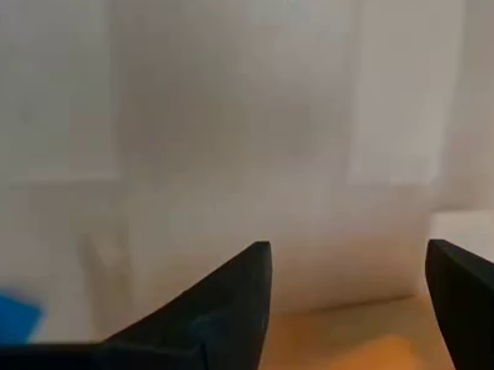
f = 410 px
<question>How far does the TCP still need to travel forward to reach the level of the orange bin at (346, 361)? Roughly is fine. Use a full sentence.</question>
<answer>Along the gripper's pointing direction, the orange bin at (346, 361) lies ahead of the fingertips by 4 cm.</answer>
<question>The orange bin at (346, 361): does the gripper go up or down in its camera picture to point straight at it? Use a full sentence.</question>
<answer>Judging by the wrist camera, the tool tip reaches alignment with the orange bin at (346, 361) by moving down.</answer>
